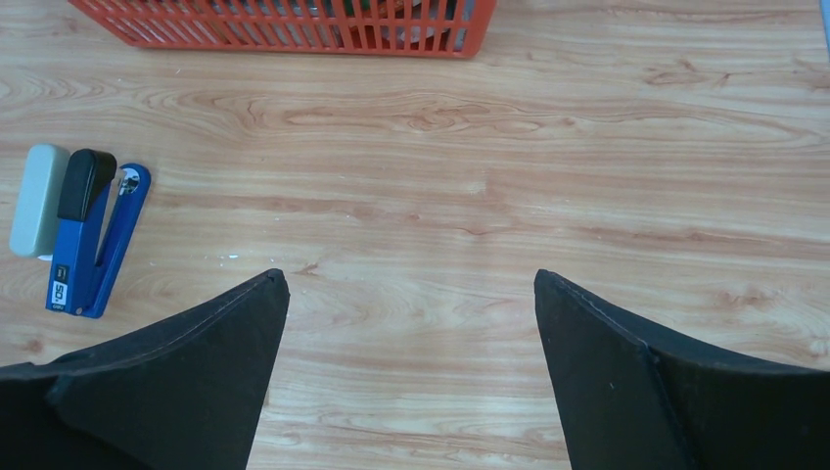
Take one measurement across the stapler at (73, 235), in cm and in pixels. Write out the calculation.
Physical span ≈ 14.3 cm
Edge pixels: (56, 311), (93, 150)
Span in pixels = √((93 - 56)² + (311 - 150)²) = 165 px
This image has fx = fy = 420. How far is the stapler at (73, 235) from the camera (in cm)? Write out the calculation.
Depth = focal length × physical span / span in pixels = 420 × 14.3 / 165 = 36.4 cm
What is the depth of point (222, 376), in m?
0.099
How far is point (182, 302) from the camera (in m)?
0.391
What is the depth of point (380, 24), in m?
0.380
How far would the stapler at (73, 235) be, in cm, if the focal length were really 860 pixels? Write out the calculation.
Depth = focal length × physical span / span in pixels = 860 × 14.3 / 165 = 74.5 cm
